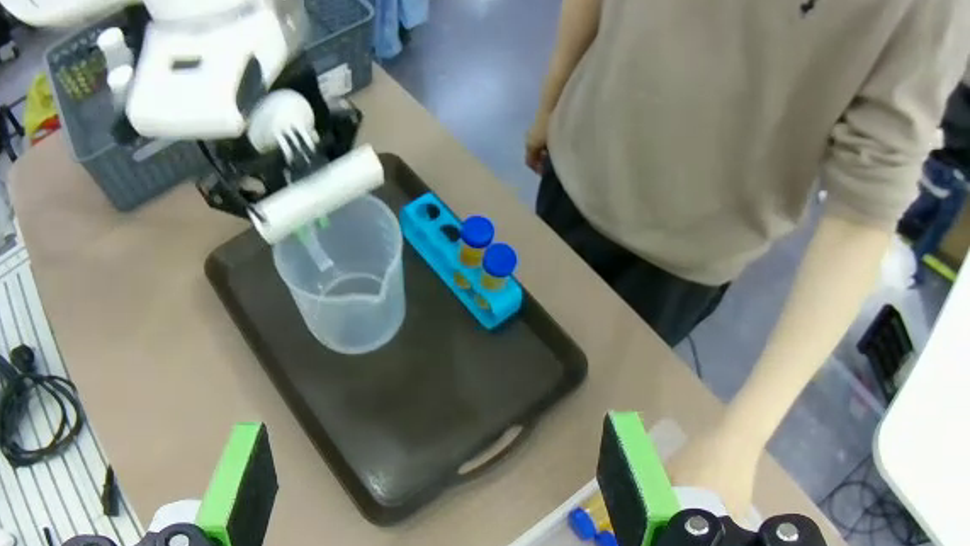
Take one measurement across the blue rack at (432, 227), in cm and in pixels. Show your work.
Real size ~ 17.6 cm
Edges: (407, 204), (511, 316)
Size in the image = sqrt((511 - 407)**2 + (316 - 204)**2) = 153 px
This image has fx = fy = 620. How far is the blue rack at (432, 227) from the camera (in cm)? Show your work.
Depth = focal length * real size / size in the image = 620 * 17.6 / 153 = 71.3 cm
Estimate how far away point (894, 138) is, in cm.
39.7
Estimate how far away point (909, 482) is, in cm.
56.5
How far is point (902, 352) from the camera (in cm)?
131.8
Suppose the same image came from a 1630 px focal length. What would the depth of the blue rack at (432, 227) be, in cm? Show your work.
Depth = focal length * real size / size in the image = 1630 * 17.6 / 153 = 187.5 cm
